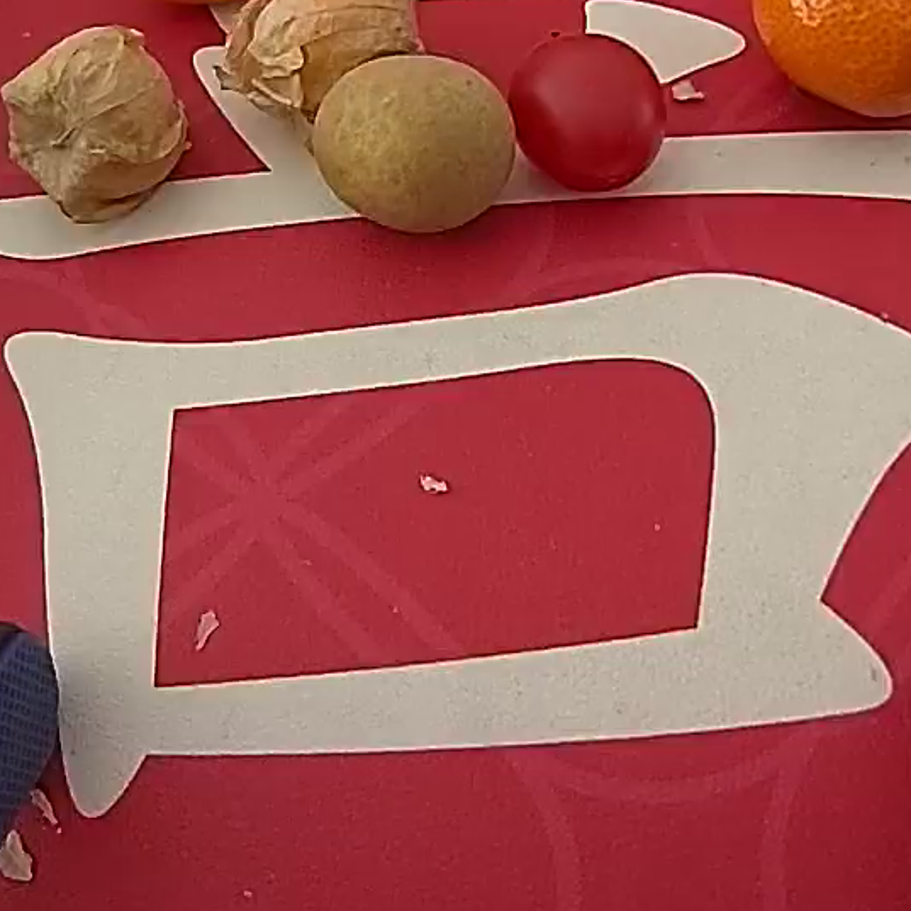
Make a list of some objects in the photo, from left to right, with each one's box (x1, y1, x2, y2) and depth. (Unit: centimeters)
- dried husk physalis: [2, 25, 188, 222], 13.7 cm
- red cherry tomato: [509, 34, 667, 192], 14.2 cm

